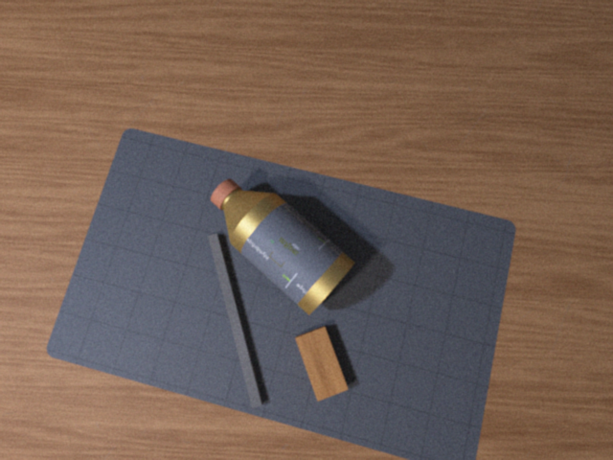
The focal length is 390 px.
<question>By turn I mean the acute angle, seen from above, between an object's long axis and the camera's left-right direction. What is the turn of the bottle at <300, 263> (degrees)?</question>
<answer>42 degrees.</answer>
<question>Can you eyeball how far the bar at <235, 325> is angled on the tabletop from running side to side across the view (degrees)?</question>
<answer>73 degrees.</answer>
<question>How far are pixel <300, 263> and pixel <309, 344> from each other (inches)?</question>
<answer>3.6 inches.</answer>
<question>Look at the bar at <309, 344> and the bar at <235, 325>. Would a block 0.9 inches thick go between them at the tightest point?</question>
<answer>Yes.</answer>
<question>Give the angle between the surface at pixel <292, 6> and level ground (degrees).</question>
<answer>0 degrees.</answer>
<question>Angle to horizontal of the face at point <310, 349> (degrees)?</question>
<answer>0 degrees.</answer>
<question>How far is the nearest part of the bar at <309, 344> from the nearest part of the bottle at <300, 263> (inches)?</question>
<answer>0.7 inches.</answer>
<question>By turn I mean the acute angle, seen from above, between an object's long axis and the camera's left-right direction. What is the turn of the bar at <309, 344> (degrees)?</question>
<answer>69 degrees.</answer>
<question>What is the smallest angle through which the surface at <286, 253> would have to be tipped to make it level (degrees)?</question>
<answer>8 degrees.</answer>
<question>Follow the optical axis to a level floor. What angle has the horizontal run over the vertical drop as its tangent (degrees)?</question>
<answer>10 degrees.</answer>
